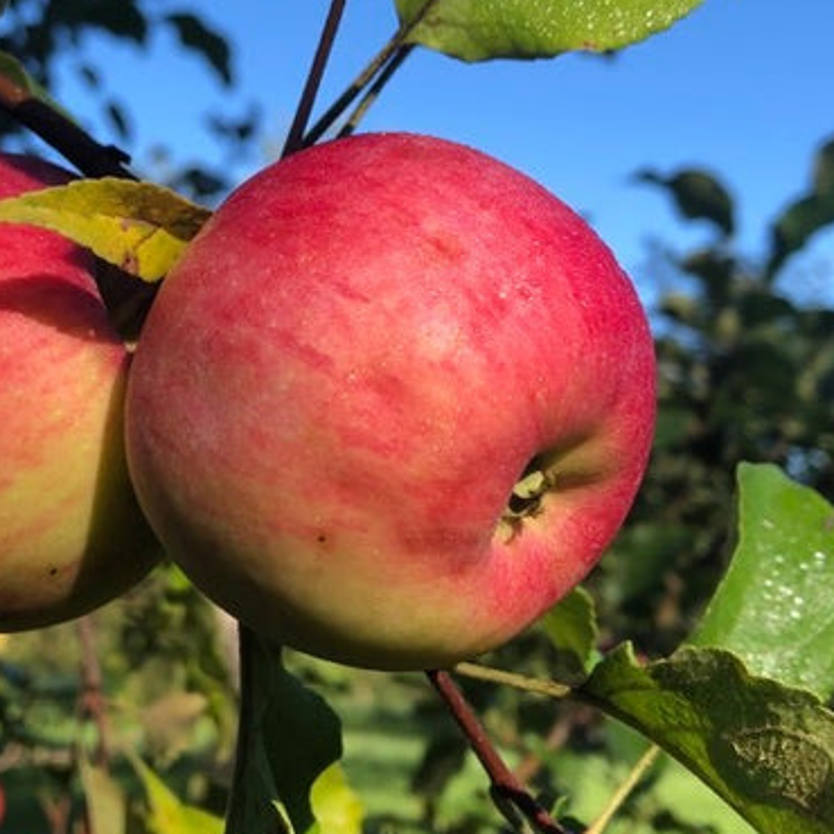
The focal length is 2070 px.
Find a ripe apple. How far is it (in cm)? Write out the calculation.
Pixel: (393, 404)
Edges: (253, 625), (528, 179)
Apparent span = √((528 − 253)² + (625 − 179)²) = 524 px
True span ≈ 6.9 cm
Depth = focal length × true span / apparent span = 2070 × 6.9 / 524 = 27.3 cm
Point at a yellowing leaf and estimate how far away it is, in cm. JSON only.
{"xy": [113, 222], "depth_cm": 28.1}
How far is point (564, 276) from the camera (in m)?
0.278
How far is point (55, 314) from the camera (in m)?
0.296
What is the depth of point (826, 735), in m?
0.257
